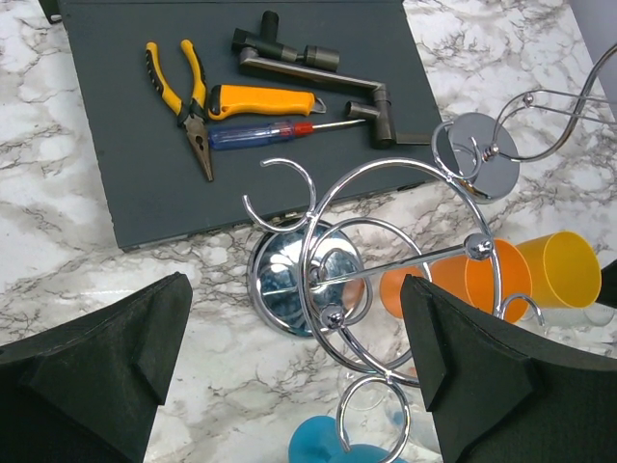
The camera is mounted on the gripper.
[request] If the photo were mistakenly rotated 180 degrees and then flipped top-to-bottom, which side of centre would the dark tool tray at (161, 200) be on, right or left?
[reply] right
[request] If the camera had to dodge the dark tool tray at (161, 200), which way should it dodge, left or right?
[reply] right
